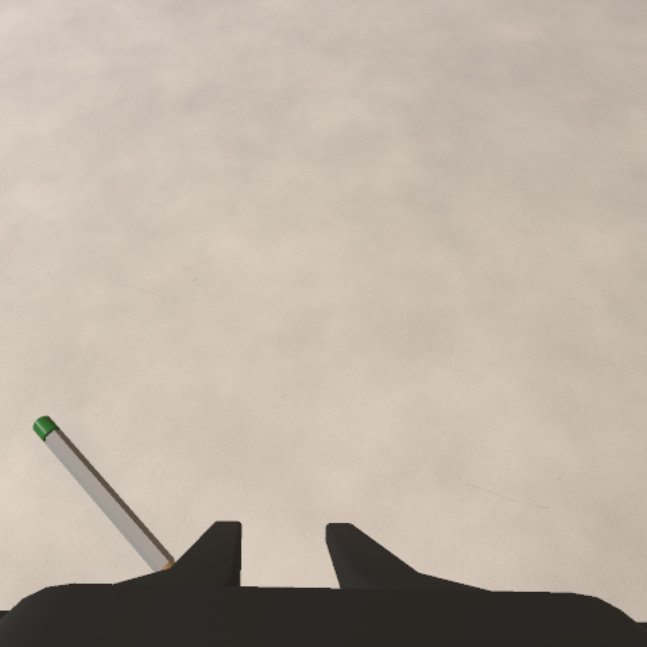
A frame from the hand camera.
How far apart sideways are the gripper tips and the pencil, and in what direction? 60 millimeters left
you're the gripper. is the spot at 409,100 less than 100 millimeters from your fingertips? Answer yes or no. No
How far must the end effector move forward until its tips are level with the pencil? 72 millimeters
lateral delta fingertips to the spot at 467,440 76 millimeters right
For the next grasp on the spot at 183,179, shift left or shift right? Left
What is the forward (approach-axis) distance from the jaw tips to the spot at 467,440? 82 millimeters
